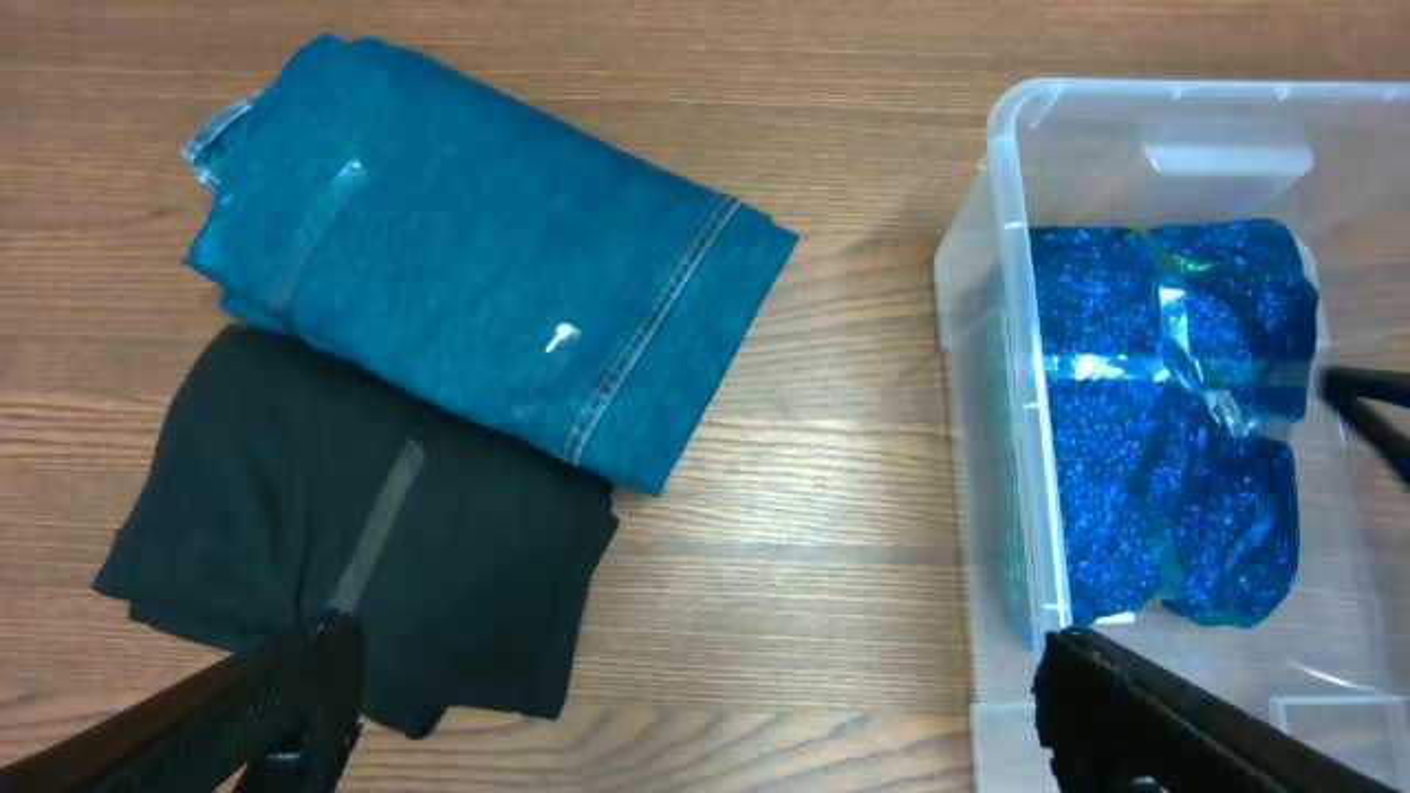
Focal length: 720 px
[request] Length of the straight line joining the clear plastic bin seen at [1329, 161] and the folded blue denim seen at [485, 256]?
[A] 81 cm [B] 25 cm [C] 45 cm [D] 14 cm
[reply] C
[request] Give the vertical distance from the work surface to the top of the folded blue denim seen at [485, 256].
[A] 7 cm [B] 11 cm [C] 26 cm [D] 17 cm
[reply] A
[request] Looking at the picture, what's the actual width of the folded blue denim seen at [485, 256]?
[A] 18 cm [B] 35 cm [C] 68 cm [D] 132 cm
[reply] A
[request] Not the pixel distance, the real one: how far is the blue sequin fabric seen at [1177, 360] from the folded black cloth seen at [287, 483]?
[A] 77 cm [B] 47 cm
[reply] B
